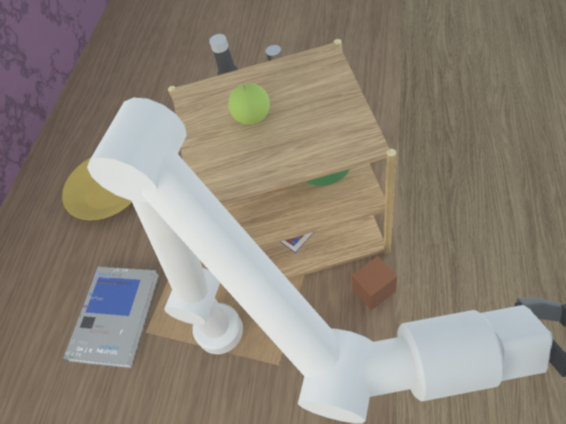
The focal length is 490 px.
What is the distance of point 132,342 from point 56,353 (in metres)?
0.158

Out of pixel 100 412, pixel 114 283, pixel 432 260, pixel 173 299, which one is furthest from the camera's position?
pixel 432 260

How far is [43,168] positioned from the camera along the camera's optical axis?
1.197 metres

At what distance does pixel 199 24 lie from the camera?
1.421 meters

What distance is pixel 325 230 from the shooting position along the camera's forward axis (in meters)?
0.967

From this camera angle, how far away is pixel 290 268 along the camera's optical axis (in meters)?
0.933

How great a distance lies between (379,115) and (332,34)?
12.67 inches

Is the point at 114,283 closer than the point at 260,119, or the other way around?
the point at 260,119

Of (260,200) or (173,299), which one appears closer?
(173,299)

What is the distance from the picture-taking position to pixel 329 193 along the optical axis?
84.2 centimetres

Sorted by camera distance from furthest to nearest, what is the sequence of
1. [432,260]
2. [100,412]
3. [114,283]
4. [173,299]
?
[432,260]
[114,283]
[100,412]
[173,299]

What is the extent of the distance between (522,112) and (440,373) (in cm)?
207.3

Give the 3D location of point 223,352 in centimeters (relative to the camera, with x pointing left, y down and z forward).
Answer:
(10.5, 24.7, 86.6)

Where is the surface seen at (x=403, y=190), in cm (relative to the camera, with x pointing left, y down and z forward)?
(-50.7, -9.1, 207.8)

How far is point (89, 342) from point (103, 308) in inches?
2.58

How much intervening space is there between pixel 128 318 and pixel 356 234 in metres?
0.457

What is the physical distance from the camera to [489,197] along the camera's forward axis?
1.996m

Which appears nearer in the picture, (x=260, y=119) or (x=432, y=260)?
(x=260, y=119)

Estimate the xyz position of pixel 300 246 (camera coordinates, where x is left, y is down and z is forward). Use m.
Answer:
(-0.033, 0.066, 0.953)

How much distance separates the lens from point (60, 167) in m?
1.190

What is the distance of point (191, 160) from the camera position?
74.3 cm

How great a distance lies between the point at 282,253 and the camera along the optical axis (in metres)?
0.952

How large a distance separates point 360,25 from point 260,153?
747 millimetres
